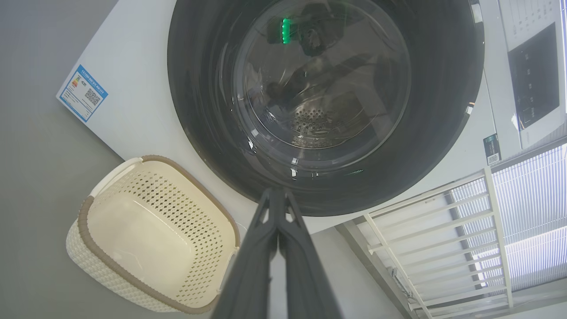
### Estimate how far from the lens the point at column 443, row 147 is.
0.347 metres

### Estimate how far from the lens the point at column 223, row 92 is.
0.361 metres

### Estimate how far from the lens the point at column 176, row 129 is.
0.422 metres

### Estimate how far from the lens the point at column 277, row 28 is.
0.327 metres

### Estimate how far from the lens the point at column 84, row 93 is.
0.407 metres

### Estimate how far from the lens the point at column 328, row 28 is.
0.322 metres

